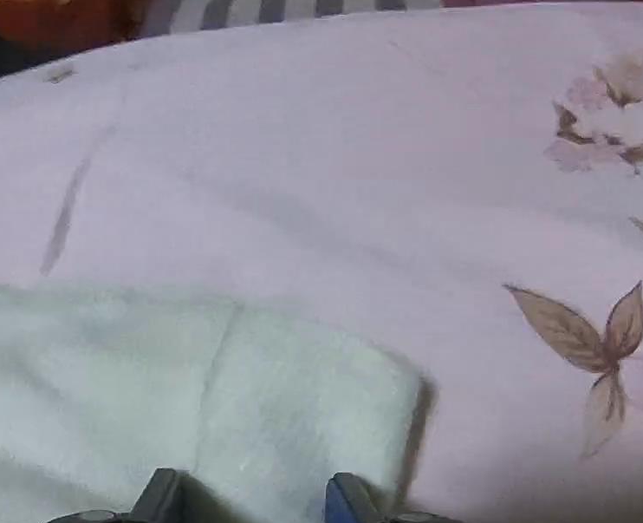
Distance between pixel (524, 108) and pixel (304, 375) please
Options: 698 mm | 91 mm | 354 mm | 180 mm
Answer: 180 mm
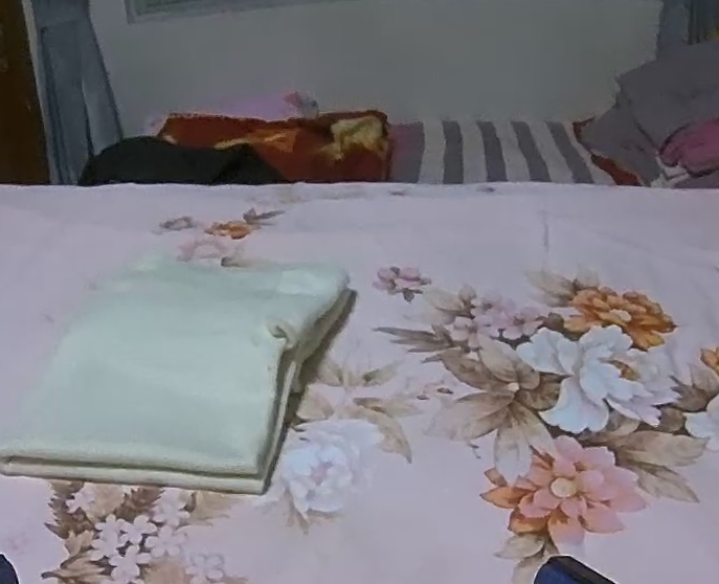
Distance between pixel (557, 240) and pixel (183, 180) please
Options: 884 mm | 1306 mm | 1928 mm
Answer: 884 mm
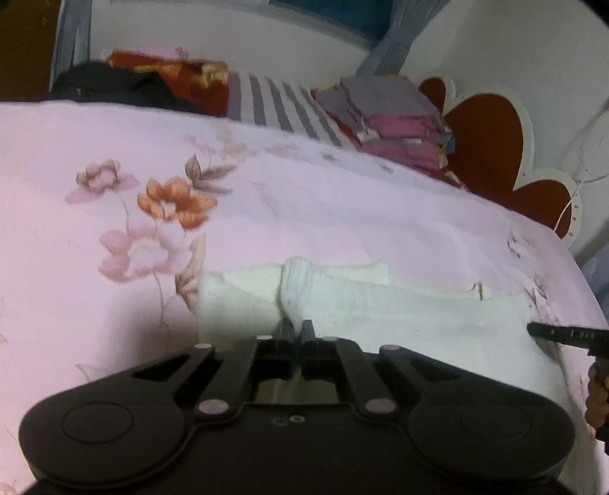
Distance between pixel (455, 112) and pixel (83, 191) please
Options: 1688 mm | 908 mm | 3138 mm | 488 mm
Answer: 1688 mm
